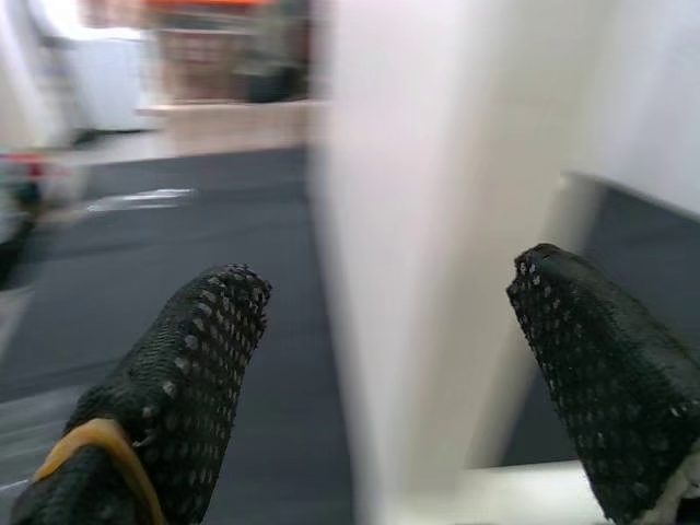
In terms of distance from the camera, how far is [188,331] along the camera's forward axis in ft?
0.223

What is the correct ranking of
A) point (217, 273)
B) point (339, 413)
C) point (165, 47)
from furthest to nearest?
point (165, 47)
point (339, 413)
point (217, 273)

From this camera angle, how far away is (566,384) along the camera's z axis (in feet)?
0.256

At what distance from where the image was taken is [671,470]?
0.186ft

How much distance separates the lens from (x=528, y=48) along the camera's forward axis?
8.1cm

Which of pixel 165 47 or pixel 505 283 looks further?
pixel 165 47

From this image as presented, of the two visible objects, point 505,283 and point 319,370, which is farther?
point 319,370

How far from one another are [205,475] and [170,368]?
0.72 inches

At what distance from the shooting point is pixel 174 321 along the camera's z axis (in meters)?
0.070

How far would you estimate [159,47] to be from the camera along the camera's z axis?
3.759 ft

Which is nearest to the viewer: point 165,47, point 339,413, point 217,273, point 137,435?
point 137,435

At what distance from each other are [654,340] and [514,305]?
0.124ft

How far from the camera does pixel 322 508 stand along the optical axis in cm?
22.6

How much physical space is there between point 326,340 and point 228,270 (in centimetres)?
25.9

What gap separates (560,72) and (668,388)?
0.058 metres

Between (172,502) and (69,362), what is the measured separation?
0.317m

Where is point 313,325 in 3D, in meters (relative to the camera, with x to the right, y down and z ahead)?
(-0.030, 0.054, 0.358)

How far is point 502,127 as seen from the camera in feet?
0.293

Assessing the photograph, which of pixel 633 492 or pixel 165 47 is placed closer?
pixel 633 492

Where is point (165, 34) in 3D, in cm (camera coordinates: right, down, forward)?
(-47.2, -57.0, 113.1)

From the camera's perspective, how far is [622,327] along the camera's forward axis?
6.7cm

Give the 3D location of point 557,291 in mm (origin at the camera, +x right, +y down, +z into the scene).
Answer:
(38, 6, 81)

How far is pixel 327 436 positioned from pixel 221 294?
20.9cm
